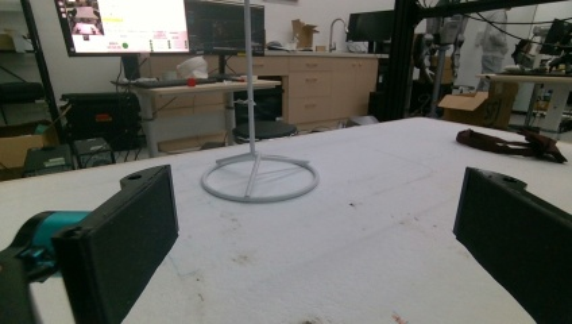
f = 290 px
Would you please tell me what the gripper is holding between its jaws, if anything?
Nothing, the jaws are empty
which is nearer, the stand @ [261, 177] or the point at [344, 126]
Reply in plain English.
Looks like the stand @ [261, 177].
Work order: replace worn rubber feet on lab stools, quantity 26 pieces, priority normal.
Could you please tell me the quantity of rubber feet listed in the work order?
26 pieces
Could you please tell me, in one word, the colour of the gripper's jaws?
Black
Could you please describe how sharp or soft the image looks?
Somewhat soft and grainy
